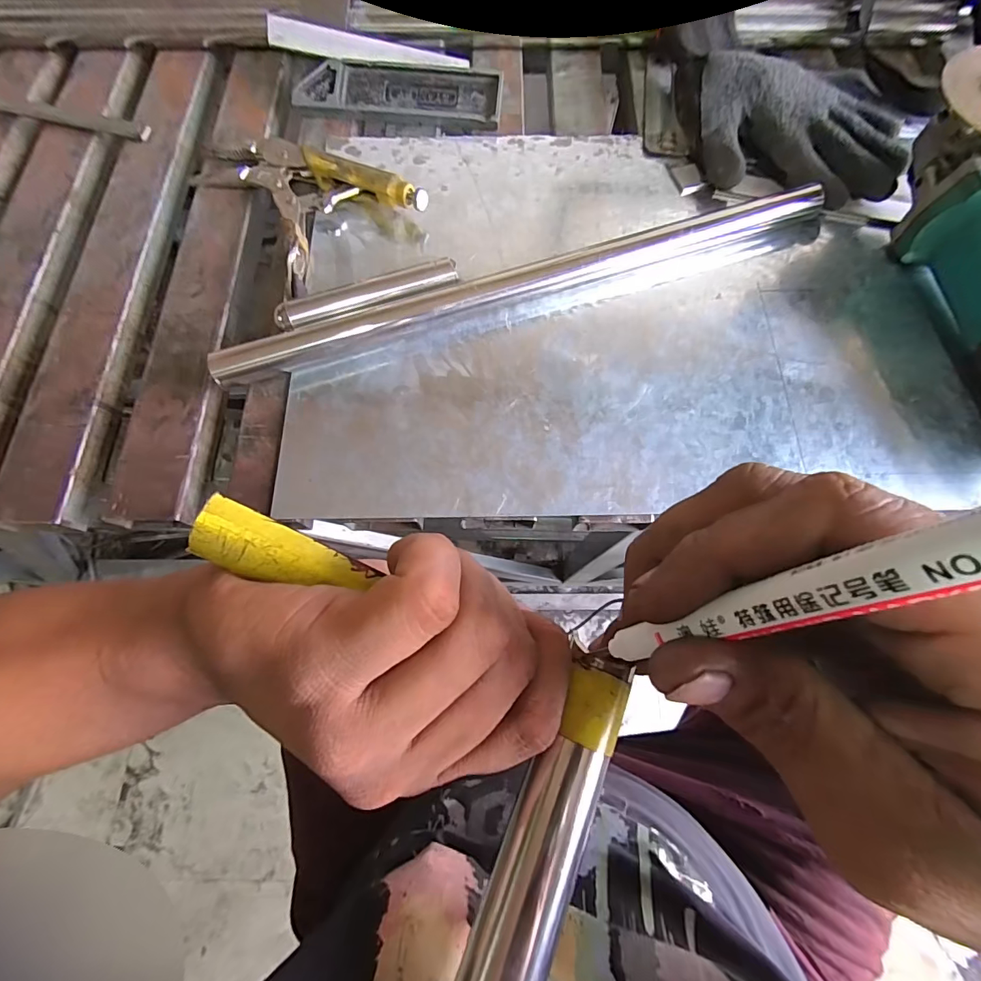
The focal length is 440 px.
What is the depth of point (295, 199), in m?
0.341
